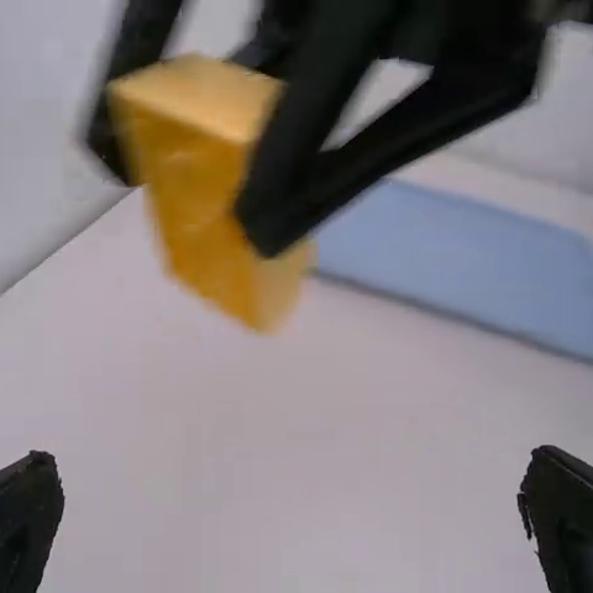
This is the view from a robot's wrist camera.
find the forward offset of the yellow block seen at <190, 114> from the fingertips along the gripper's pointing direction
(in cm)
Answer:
approximately 1.7 centimeters
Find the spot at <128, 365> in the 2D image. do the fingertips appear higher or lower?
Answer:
lower
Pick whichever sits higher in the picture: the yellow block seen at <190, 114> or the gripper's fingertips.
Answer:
the yellow block seen at <190, 114>
